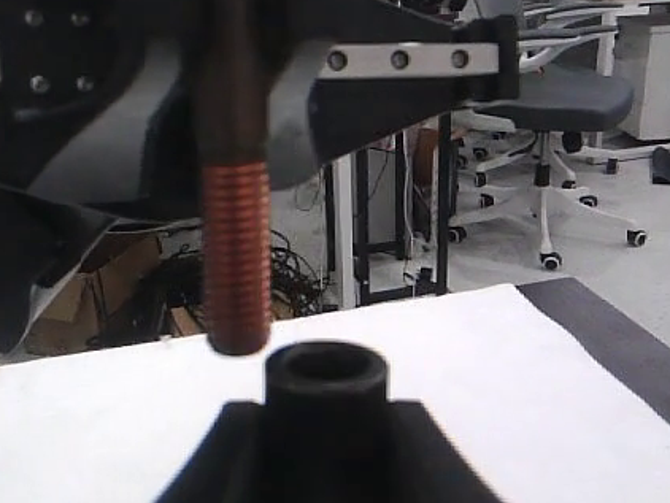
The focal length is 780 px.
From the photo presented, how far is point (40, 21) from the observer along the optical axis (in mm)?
138

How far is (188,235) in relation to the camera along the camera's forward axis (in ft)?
9.259

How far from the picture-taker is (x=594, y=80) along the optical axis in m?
2.732

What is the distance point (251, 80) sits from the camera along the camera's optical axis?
9.7cm

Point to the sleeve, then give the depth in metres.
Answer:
[323,495], 0.104 metres

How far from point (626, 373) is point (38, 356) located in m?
1.820

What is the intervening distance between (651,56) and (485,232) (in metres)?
1.275

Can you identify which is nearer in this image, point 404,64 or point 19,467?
point 404,64

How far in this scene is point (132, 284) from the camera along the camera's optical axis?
2.122m

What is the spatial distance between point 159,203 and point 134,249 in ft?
6.819

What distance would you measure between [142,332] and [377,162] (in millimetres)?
919

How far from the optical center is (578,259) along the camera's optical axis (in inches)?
101.17

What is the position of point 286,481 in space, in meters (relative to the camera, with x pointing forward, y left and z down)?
(0.105, 0.007, 0.031)

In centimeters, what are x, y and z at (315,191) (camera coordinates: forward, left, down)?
(317.7, 8.2, -24.8)

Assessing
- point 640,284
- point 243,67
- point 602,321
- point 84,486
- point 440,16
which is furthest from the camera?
point 640,284

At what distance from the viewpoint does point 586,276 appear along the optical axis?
2.442 m

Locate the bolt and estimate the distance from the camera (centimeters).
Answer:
(238,91), 9.7 centimeters

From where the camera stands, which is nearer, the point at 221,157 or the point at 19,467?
the point at 221,157

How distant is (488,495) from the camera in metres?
0.090
